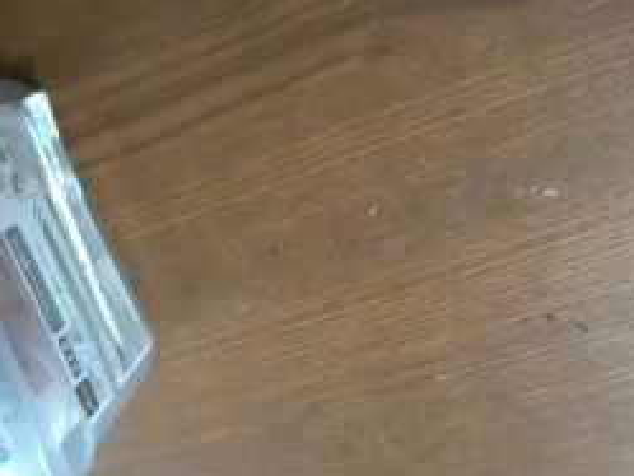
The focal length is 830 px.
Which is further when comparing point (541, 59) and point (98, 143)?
point (98, 143)

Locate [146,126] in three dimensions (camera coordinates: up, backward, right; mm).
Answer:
(37, -270, -56)

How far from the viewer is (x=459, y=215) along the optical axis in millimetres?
264

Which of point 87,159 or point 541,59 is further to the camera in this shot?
point 87,159

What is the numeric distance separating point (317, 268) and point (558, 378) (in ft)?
0.284

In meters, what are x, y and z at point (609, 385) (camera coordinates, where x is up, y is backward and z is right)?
(-0.047, -0.273, 0.095)

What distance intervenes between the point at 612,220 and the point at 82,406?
6.50 inches

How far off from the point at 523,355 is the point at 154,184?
13.4 centimetres

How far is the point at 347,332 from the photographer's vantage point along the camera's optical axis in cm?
28.0

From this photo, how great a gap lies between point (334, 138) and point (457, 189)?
0.042m

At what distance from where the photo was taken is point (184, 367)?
0.293 m

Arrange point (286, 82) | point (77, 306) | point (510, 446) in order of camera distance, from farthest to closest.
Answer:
point (510, 446), point (286, 82), point (77, 306)

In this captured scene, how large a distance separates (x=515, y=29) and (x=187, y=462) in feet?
0.613

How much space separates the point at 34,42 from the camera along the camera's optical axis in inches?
10.56

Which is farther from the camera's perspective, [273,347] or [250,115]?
[273,347]

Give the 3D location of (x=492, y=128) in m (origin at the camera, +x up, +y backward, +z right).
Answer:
(0.034, -0.255, 0.055)

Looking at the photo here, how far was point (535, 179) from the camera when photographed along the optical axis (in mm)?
258

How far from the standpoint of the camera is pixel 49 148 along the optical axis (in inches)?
10.16

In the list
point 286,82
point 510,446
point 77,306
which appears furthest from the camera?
point 510,446

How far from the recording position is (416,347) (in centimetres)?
27.8

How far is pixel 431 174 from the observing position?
0.262 meters

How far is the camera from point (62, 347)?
0.727 feet

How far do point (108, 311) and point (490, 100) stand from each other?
13.5cm
